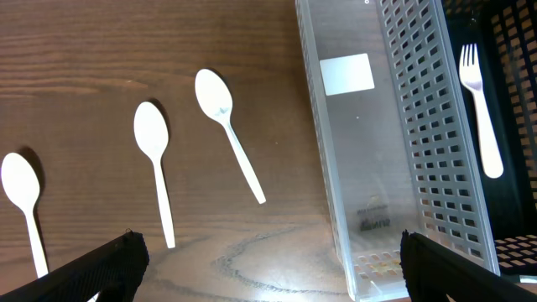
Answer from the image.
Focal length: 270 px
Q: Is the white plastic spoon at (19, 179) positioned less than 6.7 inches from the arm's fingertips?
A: No.
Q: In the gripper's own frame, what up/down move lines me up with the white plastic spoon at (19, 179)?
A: Down: 3.6 inches.
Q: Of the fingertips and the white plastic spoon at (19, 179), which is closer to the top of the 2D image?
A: The white plastic spoon at (19, 179).
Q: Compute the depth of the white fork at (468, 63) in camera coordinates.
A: Around 12.8 inches.
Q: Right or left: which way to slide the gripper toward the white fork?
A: Right.
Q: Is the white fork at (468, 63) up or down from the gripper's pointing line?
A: Up.
